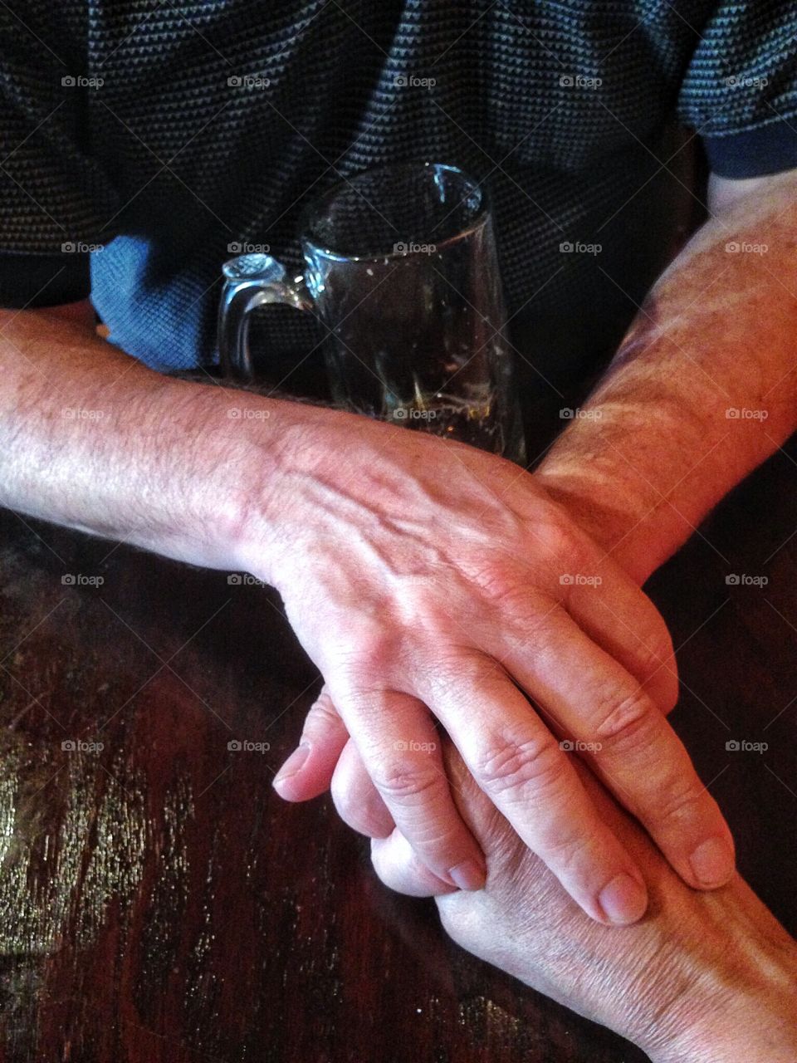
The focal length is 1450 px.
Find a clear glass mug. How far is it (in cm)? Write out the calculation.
Position in the image: (398, 306)
Edge pixels: (302, 216), (525, 454)
Apparent size = sqrt((525 - 302)^2 + (454 - 216)^2) = 326 px
Actual size: about 13.4 cm
Distance from the camera = focal length * actual size / apparent size = 1450 * 13.4 / 326 = 59.6 cm
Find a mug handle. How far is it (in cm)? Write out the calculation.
Position in the image: (246, 299)
Edge pixels: (223, 372), (273, 258)
Apparent size = sqrt((273 - 223)^2 + (372 - 258)^2) = 124 px
Actual size: about 5.3 cm
Distance from the camera = focal length * actual size / apparent size = 1450 * 5.3 / 124 = 62.0 cm
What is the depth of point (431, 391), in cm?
60.3
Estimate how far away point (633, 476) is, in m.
0.593
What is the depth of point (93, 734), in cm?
56.9
